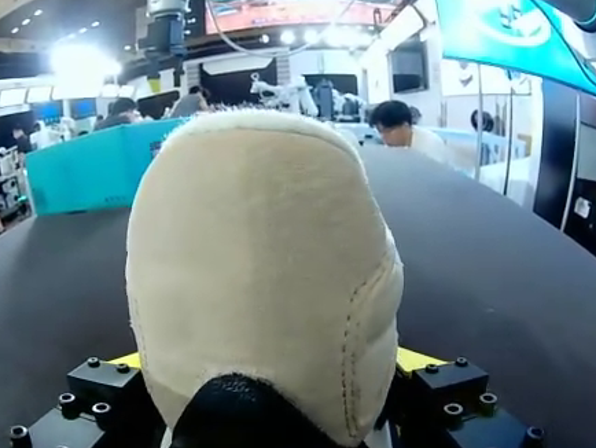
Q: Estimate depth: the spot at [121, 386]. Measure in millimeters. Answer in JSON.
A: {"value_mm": 60}
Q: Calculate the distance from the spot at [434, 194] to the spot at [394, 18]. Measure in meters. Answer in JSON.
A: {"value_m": 6.032}
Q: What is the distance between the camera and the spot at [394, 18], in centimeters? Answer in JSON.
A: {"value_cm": 452.7}
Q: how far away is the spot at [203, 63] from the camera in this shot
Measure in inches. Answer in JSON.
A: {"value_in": 212.8}
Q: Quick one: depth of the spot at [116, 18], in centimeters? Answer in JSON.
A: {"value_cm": 435.2}
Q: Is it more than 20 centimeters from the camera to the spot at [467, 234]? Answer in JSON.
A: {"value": true}
